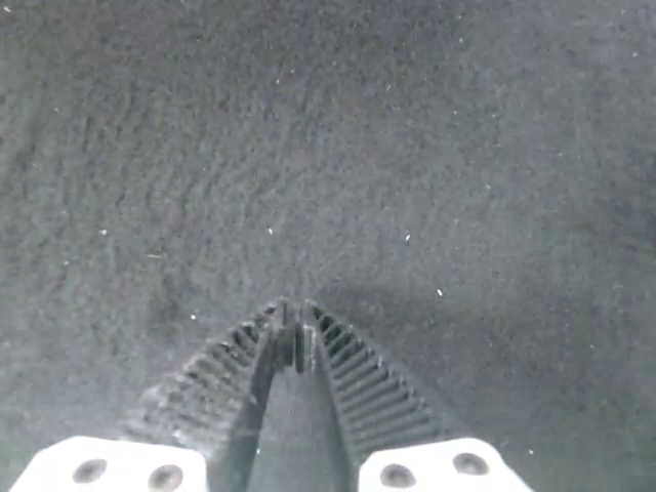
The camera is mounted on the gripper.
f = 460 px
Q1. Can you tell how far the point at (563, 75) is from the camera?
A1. The depth is 6 inches.

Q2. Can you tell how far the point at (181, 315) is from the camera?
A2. The depth is 5 inches.

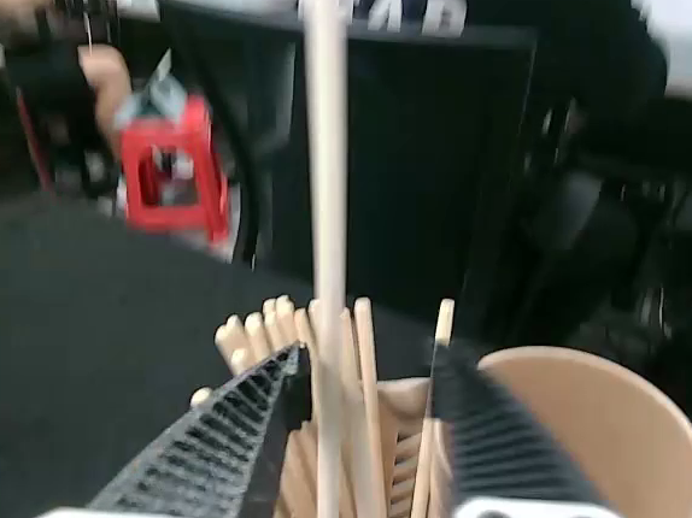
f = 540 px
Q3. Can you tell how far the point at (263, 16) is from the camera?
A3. The depth is 22 inches.

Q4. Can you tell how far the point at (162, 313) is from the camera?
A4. The depth is 18 inches.

